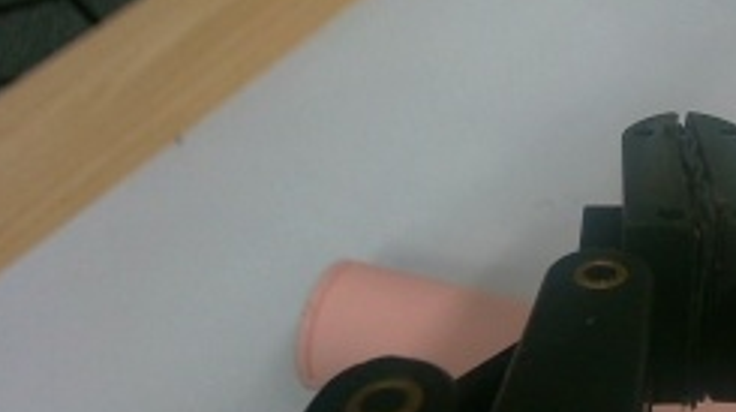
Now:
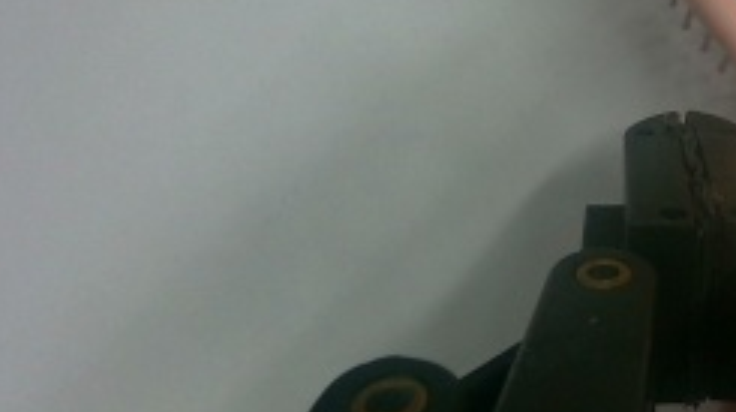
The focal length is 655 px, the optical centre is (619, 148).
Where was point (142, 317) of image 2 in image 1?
out of view
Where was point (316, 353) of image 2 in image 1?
out of view
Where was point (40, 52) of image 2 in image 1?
[127, 360]
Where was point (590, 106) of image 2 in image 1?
out of view
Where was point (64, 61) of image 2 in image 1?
[147, 368]
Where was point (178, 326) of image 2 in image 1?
out of view
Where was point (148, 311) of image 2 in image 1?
out of view
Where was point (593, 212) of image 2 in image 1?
on the gripper
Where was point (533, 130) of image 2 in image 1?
out of view
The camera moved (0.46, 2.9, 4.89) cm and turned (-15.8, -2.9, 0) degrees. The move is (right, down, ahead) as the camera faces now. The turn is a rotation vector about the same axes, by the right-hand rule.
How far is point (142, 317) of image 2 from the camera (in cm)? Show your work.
Same point in image 1: out of view, so can't triangulate
Estimated depth ~ 13.1 cm
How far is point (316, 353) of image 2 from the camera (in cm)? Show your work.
Same point in image 1: out of view, so can't triangulate
Estimated depth ~ 12.4 cm
